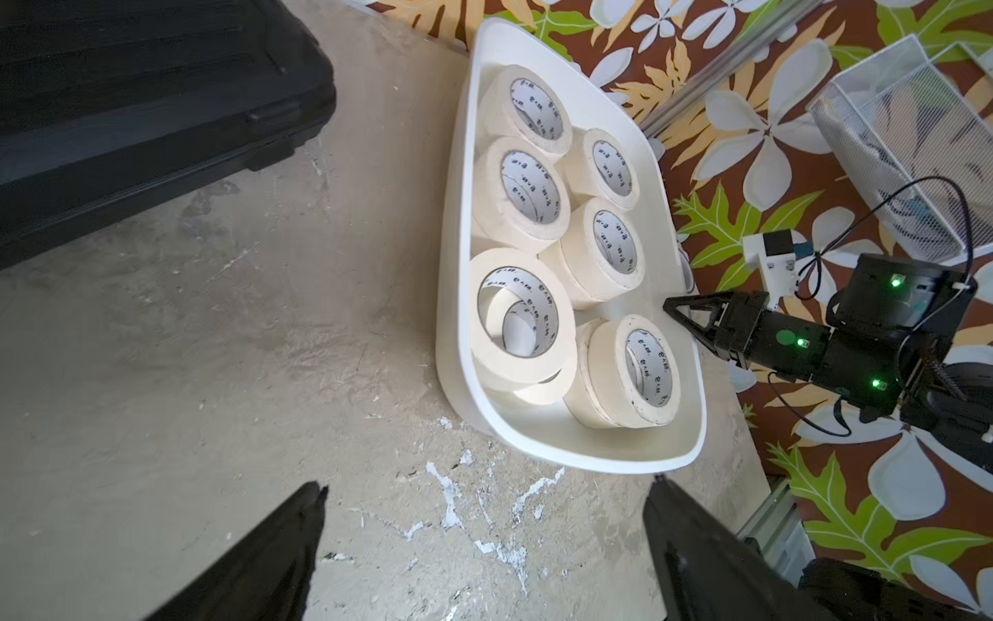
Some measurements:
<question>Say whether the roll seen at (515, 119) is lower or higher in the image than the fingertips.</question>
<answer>higher</answer>
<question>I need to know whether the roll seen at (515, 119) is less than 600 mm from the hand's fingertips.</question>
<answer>yes</answer>
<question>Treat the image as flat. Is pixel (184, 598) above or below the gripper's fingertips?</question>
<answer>below</answer>
